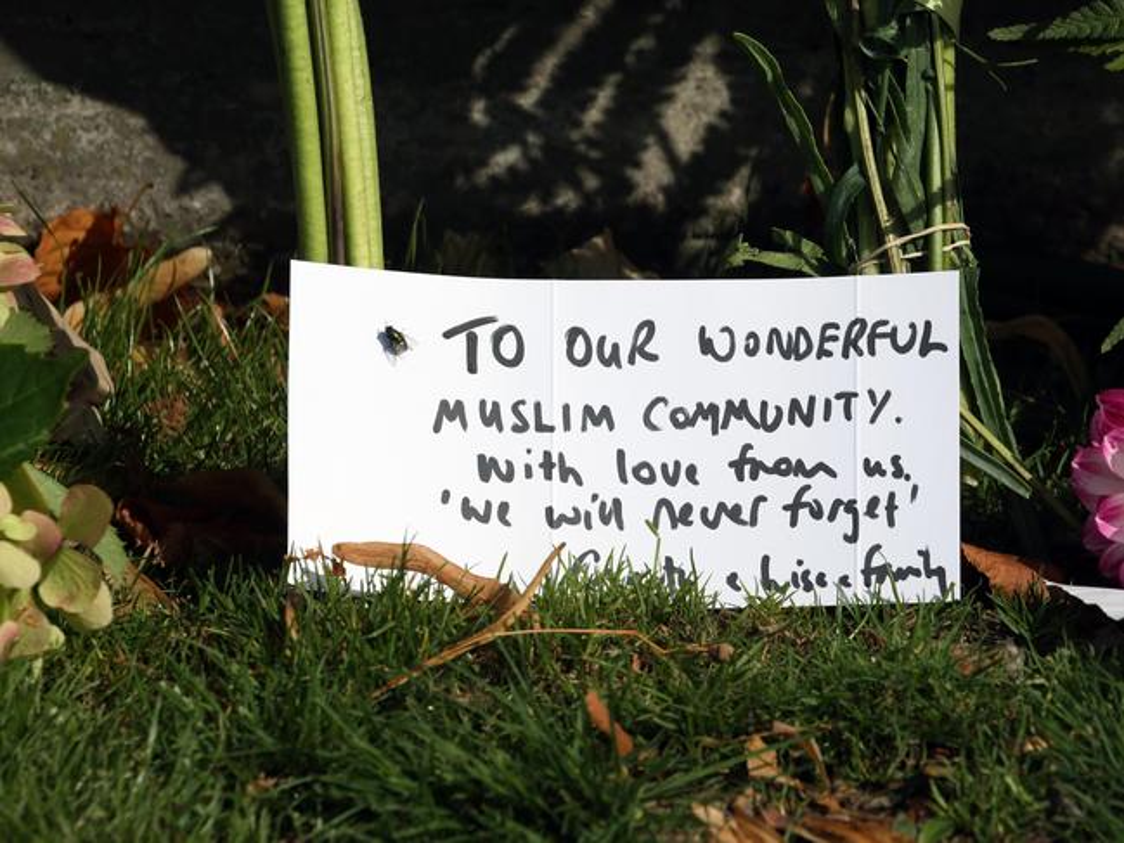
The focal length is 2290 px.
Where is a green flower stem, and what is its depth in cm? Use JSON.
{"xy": [868, 144], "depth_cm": 69.3}
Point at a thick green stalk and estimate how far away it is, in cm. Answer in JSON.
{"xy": [946, 130], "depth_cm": 69.8}
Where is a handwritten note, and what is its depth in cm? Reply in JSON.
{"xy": [633, 424], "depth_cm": 67.5}
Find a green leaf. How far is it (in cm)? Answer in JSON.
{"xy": [981, 360], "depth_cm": 70.8}
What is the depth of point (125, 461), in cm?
72.8
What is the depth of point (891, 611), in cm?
66.5
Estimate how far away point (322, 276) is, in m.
0.65
